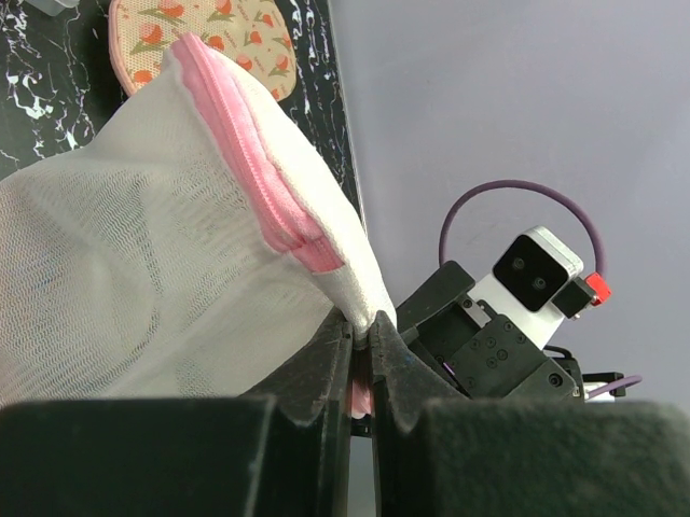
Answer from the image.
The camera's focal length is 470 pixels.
Query: So how far away from us is the spot at pixel (425,369) in this picture, in millimeters? Leave out the unit.
Result: 94
Query: Estimate depth: the spot at pixel (663,280). Use millimeters. Leave out the unit.
Result: 648
Query: Check whether the distance from the camera to the spot at pixel (534,372) exceeds 200 mm.
Result: Yes.
Query: Measure how far the spot at pixel (524,383) and the spot at pixel (663,280) are from each other. Use millimeters. Leave out the unit.
Result: 524
Query: Which one is farther, camera-wise: the spot at pixel (464,292) or the spot at pixel (210,179)?
Result: spot at pixel (464,292)
Query: I'd like the distance from the camera to the spot at pixel (471,364). Use millimeters. Leave out the unit.
Result: 280
Query: The spot at pixel (524,383) — depth, in millimeters? Leave out the unit.
Result: 267
